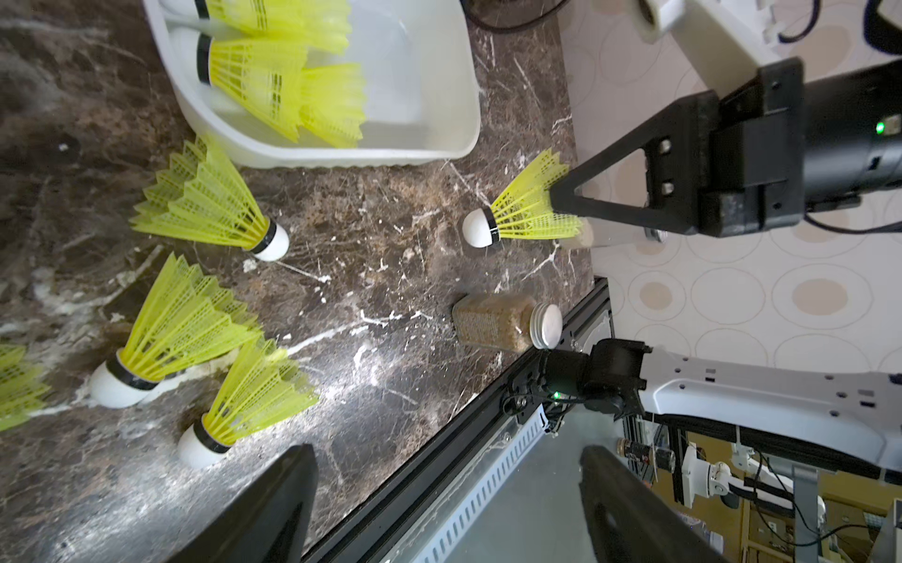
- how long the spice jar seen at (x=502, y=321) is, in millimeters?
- close to 119 mm
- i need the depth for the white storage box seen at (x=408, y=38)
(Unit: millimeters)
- I'd say 331 mm.
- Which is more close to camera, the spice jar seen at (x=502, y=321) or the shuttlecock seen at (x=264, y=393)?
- That's the shuttlecock.
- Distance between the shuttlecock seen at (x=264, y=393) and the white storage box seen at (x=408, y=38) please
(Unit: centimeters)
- roughly 34.2 cm
